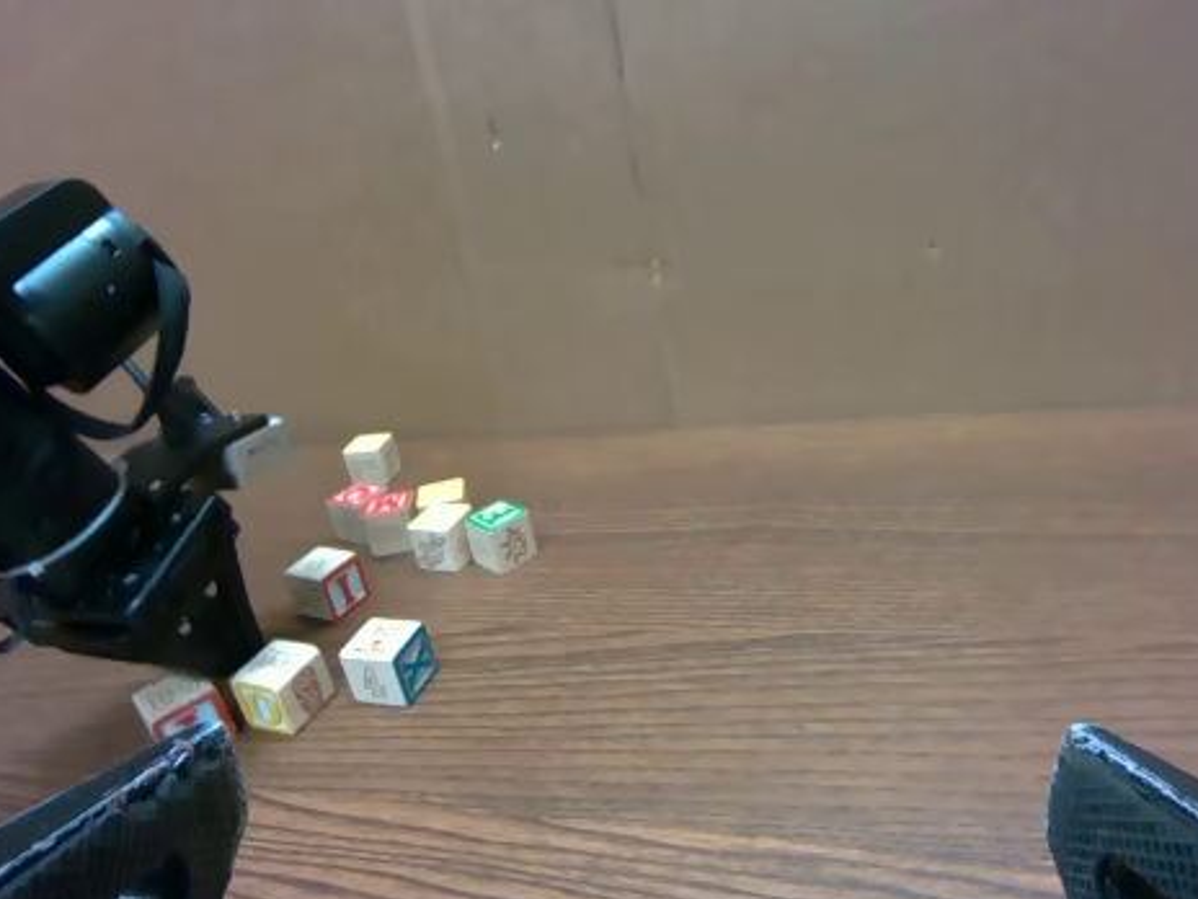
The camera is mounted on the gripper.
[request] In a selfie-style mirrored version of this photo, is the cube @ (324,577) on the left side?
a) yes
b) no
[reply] b
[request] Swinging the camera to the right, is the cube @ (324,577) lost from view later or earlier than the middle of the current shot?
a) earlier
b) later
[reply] a
